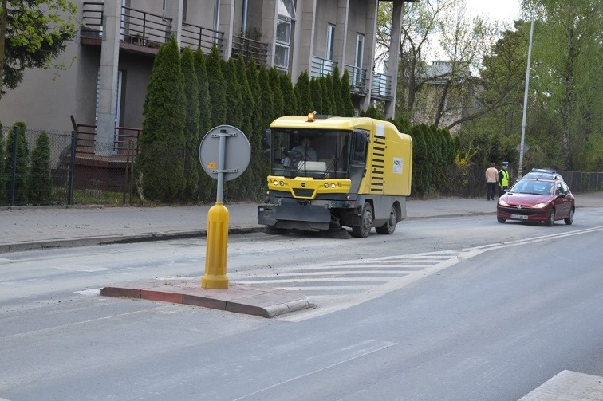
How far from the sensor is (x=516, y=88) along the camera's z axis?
63380 millimetres

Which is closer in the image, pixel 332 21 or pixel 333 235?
pixel 333 235

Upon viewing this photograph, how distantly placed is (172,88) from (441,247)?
1001 centimetres

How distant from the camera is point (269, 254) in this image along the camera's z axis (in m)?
16.3

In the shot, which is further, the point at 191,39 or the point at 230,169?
the point at 191,39

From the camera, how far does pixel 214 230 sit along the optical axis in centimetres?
1069

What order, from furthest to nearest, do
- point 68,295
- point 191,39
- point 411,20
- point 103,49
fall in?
point 411,20 > point 191,39 > point 103,49 > point 68,295

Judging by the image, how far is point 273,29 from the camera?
36.1 meters

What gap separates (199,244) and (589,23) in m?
46.7

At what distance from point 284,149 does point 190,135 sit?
6.11 metres

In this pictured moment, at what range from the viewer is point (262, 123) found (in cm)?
2988

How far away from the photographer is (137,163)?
2470cm

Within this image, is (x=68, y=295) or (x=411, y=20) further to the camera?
(x=411, y=20)

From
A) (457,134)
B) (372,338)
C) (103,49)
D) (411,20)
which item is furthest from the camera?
(411,20)

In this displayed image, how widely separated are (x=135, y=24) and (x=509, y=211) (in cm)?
1366

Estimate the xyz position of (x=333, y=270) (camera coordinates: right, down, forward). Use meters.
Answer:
(0.52, 1.13, 14.08)

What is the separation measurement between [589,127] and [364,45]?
2185 cm

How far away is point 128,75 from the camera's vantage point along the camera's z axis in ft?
101

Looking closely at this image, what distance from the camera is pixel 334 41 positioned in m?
42.9

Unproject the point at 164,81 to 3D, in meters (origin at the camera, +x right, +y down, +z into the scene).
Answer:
(-3.95, -3.43, 25.32)

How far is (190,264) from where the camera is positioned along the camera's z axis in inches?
563

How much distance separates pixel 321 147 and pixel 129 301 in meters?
11.0

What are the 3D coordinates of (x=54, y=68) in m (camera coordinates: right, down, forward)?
(-7.90, -4.24, 28.07)
